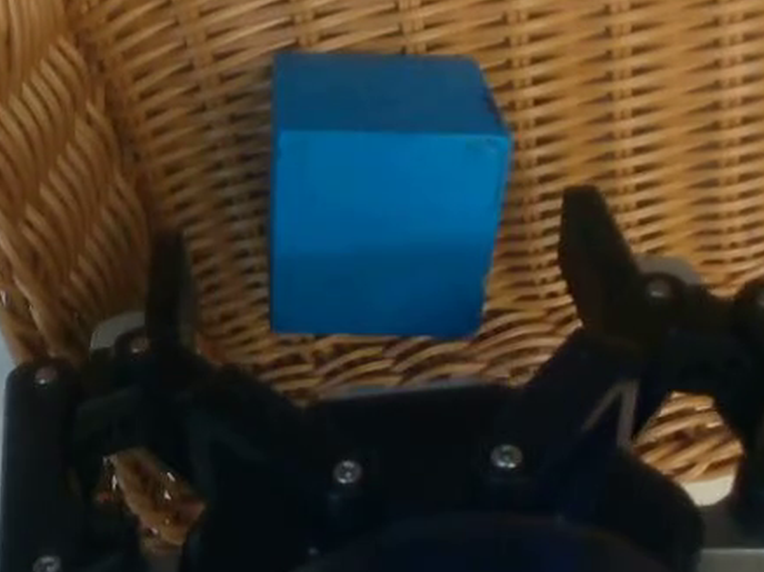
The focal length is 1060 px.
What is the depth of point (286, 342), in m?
0.313
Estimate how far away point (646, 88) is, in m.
0.269
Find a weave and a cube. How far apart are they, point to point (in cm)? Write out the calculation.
Weave: pixel (34, 100), depth ≈ 24.7 cm
Cube: pixel (384, 196), depth ≈ 22.8 cm
Difference in the image plane ≈ 8.3 cm
Depth difference = 24.7 - 22.8 = 1.9 cm
Distance = √(difference in the image plane² + depth difference²) = √(8.3² + 1.9²) = 8.5 cm
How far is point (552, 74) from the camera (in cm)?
26.6
